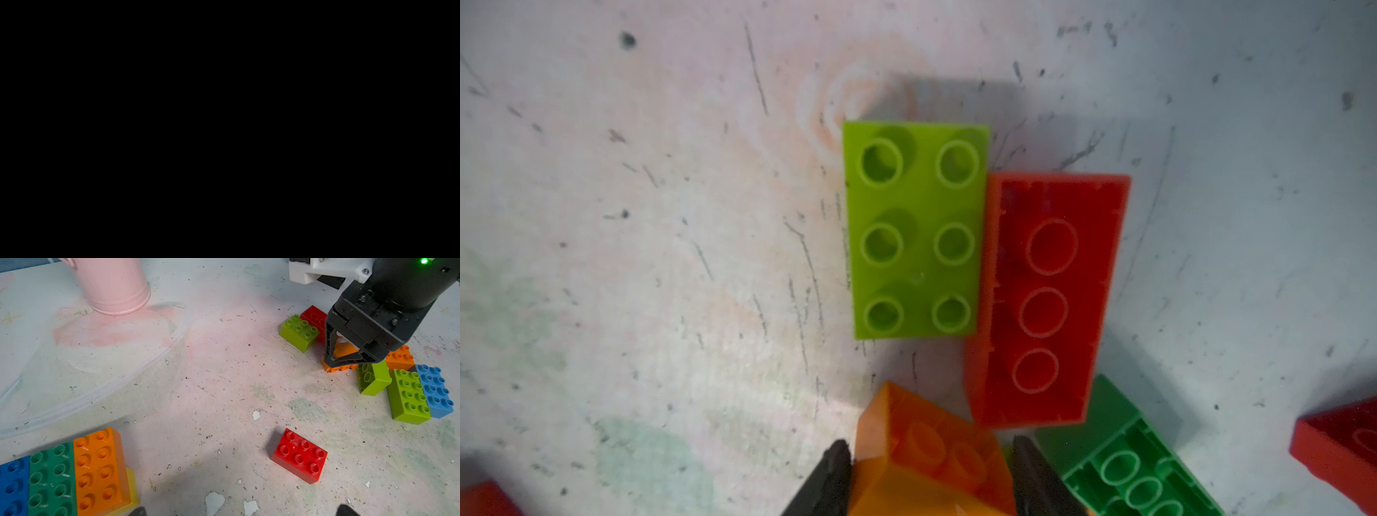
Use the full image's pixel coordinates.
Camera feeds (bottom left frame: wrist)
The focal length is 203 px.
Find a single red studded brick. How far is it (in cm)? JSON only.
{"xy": [300, 455], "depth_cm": 20.0}
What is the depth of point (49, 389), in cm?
24.1
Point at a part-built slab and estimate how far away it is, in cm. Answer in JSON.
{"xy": [52, 488], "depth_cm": 16.0}
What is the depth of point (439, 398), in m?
0.249
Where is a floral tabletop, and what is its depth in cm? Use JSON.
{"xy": [208, 375], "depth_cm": 26.4}
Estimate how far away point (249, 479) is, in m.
0.209
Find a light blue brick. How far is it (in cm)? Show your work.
Location: (434, 390)
Opposite edges: (427, 366), (444, 415)
Apparent span = √((444 − 427)² + (415 − 366)²) = 52 px
Physical span ≈ 6.4 cm
Depth = focal length × physical span / apparent span = 203 × 6.4 / 52 = 25.0 cm
